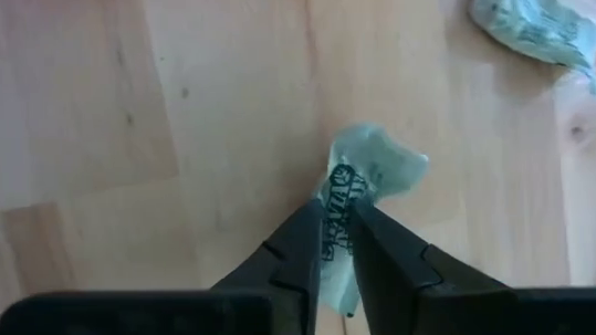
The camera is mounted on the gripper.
**How far does the camera sit from the single packet near (374, 167)?
[A] 162 mm [B] 105 mm [C] 249 mm**
B

**When you look at this picture and think about how far things are from the camera, which would you say is nearer, the surface at (241, 226) or the surface at (589, 101)?
[A] the surface at (589, 101) [B] the surface at (241, 226)**
B

**camera to the surface at (467, 179) distance pls
[A] 249 mm [B] 503 mm [C] 1013 mm [D] 124 mm**
D

**Can you tell if the surface at (421, 133) is closer to the camera than the surface at (491, 316)?
[A] No [B] Yes**
A

**Give me the depth of the surface at (382, 55).
[A] 60 mm [B] 111 mm [C] 32 mm [D] 206 mm**
B

**What's the depth of the surface at (424, 166) in this frame?
[A] 57 mm [B] 109 mm**
B

